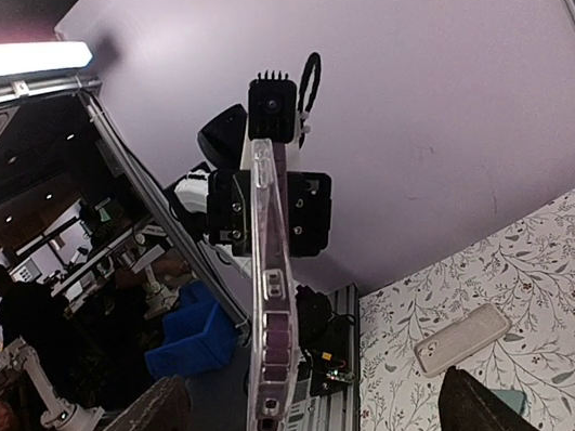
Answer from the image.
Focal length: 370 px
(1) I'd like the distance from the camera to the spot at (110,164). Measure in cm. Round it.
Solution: 90
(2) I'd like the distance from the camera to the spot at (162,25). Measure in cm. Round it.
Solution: 68
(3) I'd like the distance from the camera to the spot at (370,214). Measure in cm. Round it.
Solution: 78
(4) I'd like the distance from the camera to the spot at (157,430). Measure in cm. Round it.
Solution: 7
